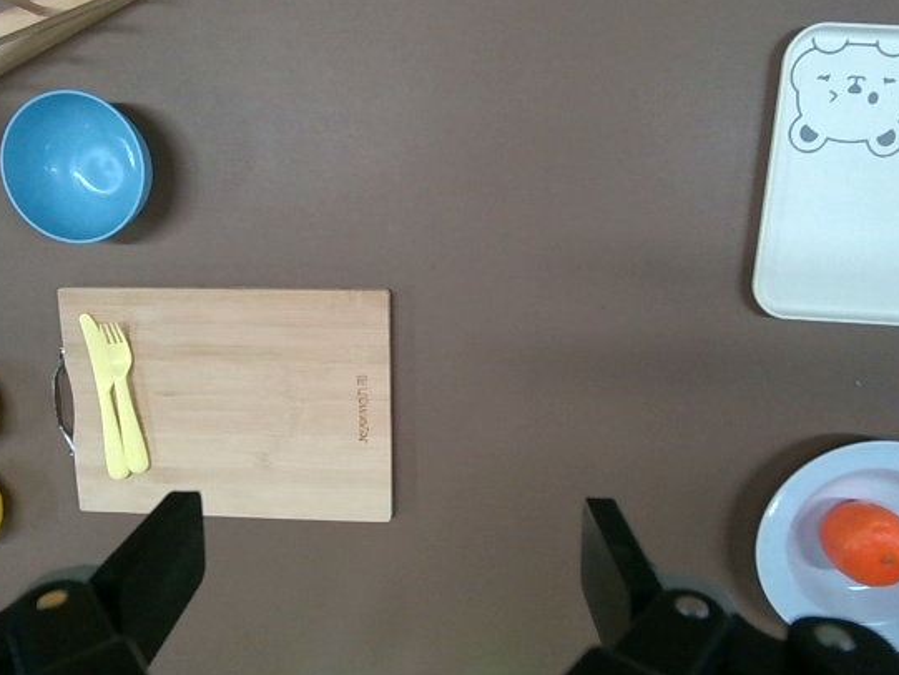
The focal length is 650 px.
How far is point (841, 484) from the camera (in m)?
0.632
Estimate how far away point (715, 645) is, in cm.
9.6
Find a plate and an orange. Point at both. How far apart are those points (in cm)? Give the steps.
Plate: at (858, 241), depth ≈ 59.9 cm
Orange: at (866, 539), depth ≈ 60.4 cm
Offset in the image plane ≈ 28.1 cm
Depth offset = 60.4 − 59.9 = 0.5 cm
Total distance = √(offset in the image plane² + depth offset²) = √(28.1² + 0.5²) = 28.1 cm
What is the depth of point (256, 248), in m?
0.629
